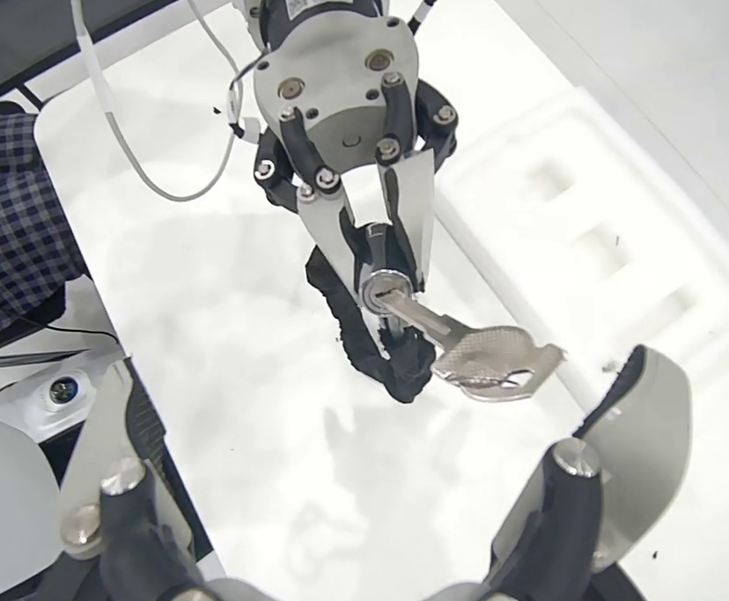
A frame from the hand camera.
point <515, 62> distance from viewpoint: 51.5 centimetres.
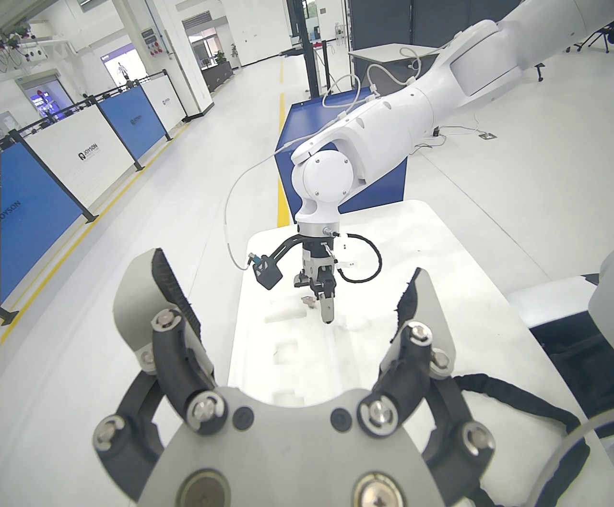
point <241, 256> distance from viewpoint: 168.8 centimetres.
